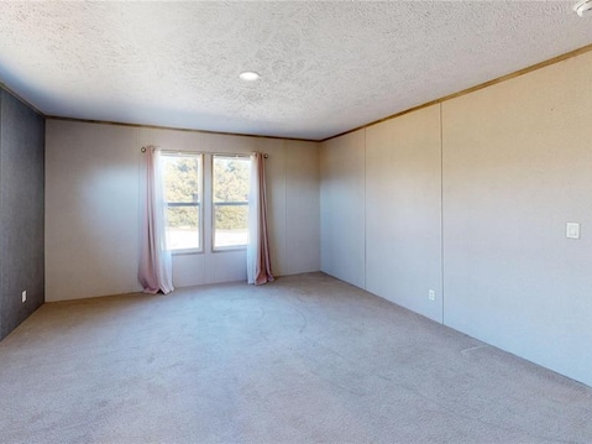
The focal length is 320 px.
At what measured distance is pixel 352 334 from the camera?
10.8 ft

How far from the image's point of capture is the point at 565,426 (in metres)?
2.05

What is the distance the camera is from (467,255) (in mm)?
3384

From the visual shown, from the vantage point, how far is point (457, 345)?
3.13 m

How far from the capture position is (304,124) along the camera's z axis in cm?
466

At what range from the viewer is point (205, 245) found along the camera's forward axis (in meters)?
5.03

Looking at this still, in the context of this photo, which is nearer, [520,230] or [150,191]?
[520,230]

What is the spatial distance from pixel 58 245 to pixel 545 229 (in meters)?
5.40

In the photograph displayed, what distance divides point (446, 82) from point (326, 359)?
9.08 feet

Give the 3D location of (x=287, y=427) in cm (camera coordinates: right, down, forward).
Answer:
(-6, 123, 191)

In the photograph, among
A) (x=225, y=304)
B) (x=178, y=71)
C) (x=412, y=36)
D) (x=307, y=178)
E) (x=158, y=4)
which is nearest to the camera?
(x=158, y=4)

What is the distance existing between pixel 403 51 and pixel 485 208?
1694 millimetres

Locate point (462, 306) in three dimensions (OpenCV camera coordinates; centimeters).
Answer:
(170, 86, 344)

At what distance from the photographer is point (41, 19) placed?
6.02 ft

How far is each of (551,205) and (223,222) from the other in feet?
13.4

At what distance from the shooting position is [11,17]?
1.80 m

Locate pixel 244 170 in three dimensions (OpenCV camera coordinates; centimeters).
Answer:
(-90, -88, 534)

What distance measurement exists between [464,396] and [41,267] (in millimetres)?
4753

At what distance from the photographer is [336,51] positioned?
2.43m

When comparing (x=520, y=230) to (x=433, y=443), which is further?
(x=520, y=230)

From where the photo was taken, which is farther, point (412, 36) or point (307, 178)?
point (307, 178)

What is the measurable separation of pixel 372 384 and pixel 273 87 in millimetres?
2736

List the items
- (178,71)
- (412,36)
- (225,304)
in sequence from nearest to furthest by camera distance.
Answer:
(412,36), (178,71), (225,304)
